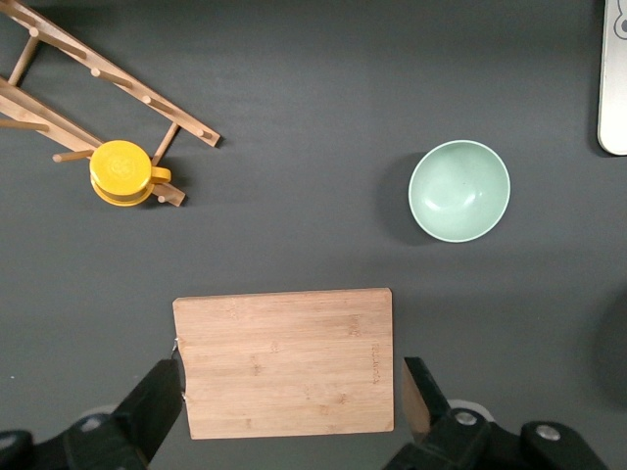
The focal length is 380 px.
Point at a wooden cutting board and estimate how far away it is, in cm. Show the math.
Position in the image: (290, 362)
Endpoints: (185, 369), (391, 359)
Size in the image = sqrt((391 - 185)^2 + (369 - 359)^2) = 206 px
Physical size ≈ 32.2 cm
Depth = focal length * physical size / size in the image = 380 * 32.2 / 206 = 59.4 cm
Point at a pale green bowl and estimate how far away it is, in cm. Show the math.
Position in the image: (460, 181)
Endpoints: (422, 228), (496, 154)
Size in the image = sqrt((496 - 422)^2 + (228 - 154)^2) = 105 px
Physical size ≈ 13.5 cm
Depth = focal length * physical size / size in the image = 380 * 13.5 / 105 = 48.9 cm
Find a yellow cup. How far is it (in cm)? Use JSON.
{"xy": [122, 175], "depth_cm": 44.6}
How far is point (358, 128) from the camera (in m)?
0.537
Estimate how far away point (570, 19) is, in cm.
51.1
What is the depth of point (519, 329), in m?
0.589
